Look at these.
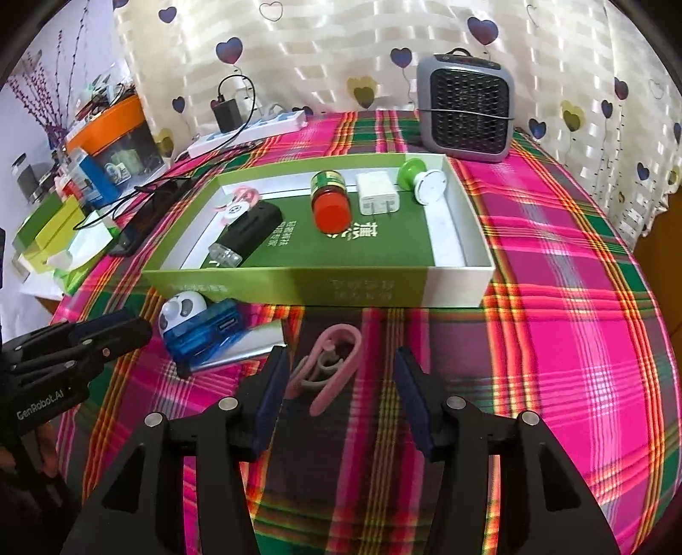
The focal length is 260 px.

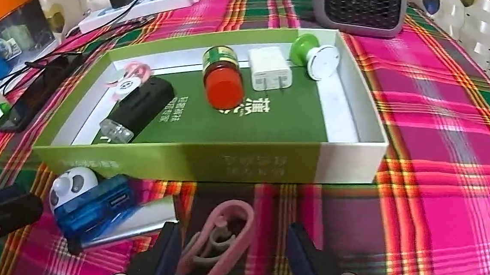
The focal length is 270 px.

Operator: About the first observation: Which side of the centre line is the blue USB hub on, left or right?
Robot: Left
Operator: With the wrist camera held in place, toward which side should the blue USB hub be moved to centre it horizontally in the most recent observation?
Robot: Right
